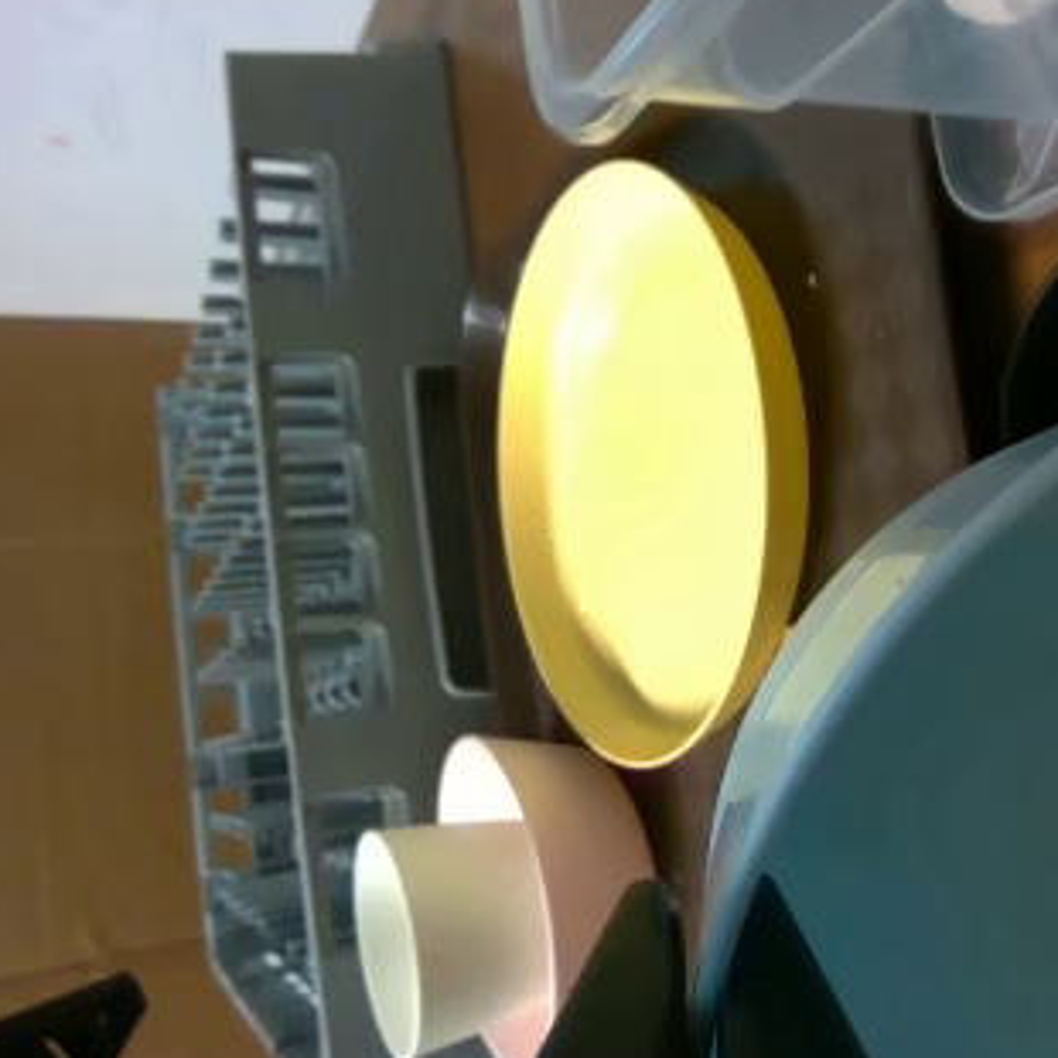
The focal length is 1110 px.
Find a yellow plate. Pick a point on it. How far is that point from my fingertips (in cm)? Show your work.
Where the fingertips would meet: pixel (676, 971), depth ≈ 9.5 cm
Yellow plate: pixel (656, 462), depth ≈ 35.4 cm
Ahead = object depth − fingertip depth = 35.4 − 9.5 = 25.9 cm
Right of the fingertips ≈ -0.7 cm
Down from the fingertips ≈ -6.7 cm
Distance = √(ahead² + right² + down²) = √(25.9² + (-0.7)² + (-6.7)²) = 26.8 cm
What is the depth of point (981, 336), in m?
0.229
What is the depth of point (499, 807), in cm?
41.7
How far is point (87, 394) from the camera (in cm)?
107.2
